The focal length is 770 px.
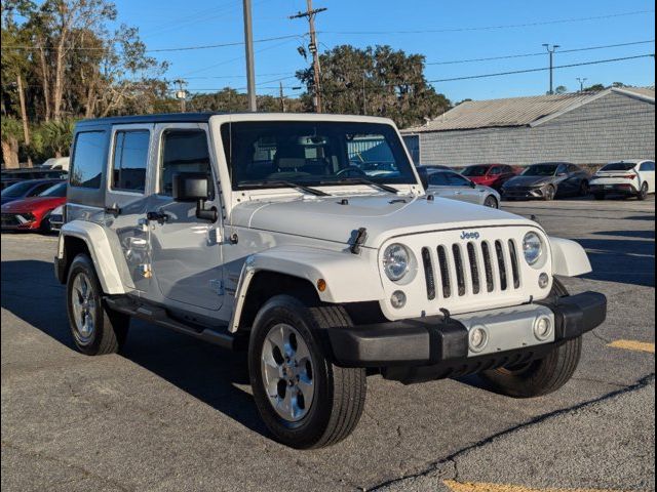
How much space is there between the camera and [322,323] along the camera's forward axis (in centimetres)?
404

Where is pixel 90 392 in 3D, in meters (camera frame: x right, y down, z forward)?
(-1.69, 1.04, 5.46)

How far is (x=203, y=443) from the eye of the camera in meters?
4.44

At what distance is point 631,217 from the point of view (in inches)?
804

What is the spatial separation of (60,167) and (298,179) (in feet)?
91.4

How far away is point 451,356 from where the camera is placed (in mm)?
3896

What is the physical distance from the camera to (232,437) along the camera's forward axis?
14.9 feet

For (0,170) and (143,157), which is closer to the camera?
(0,170)

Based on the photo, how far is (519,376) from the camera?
5.18 metres

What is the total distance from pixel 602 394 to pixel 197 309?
285 centimetres

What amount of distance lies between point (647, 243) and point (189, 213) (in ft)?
36.9

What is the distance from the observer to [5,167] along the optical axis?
3.03 m

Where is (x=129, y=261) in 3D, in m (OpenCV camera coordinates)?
(-1.58, 0.13, 6.13)

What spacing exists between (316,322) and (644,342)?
387 cm

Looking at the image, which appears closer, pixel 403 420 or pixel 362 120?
pixel 403 420

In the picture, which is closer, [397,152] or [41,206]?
[397,152]

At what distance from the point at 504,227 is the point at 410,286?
80 centimetres

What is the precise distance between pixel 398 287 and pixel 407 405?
1.31 meters

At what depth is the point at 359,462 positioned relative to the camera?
4141 millimetres

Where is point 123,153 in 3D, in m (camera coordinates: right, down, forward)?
(-1.69, -0.77, 6.35)

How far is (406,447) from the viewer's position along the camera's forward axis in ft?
14.3

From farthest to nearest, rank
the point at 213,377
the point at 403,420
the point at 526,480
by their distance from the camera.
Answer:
the point at 213,377 → the point at 403,420 → the point at 526,480

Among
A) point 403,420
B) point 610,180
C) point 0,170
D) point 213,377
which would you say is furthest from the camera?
point 610,180
